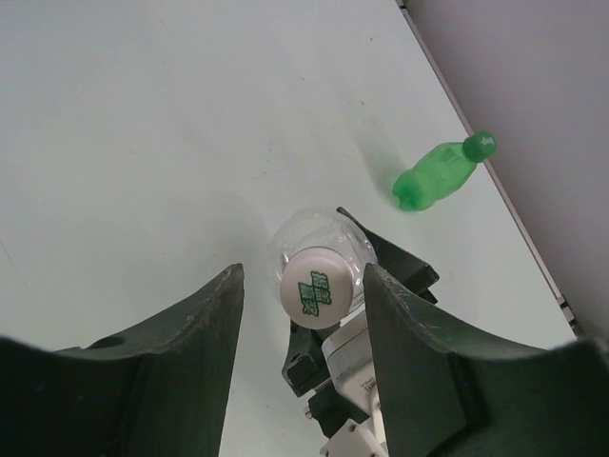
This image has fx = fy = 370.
Sliding the green bottle @ <441, 173> straight sideways in the image until it meets the white cap @ <316, 289>, which direction would it travel: left or right? -> Left
Suppose someone at the camera is told the green cap @ <481, 145> is rightward of the white cap @ <316, 289>. Were they told the truth? -> Yes
If only a small patch of counter is free, is the green bottle @ <441, 173> the worse one to put there rather than the green cap @ <481, 145>? -> Yes
Would a photo of the green bottle @ <441, 173> taken from the same distance as one of the green cap @ <481, 145> show it smaller? -> No
Advising a photographer using on-camera flash on two matching objects: which risks being overexposed, the white cap @ <316, 289> or the green cap @ <481, 145>? -> The white cap
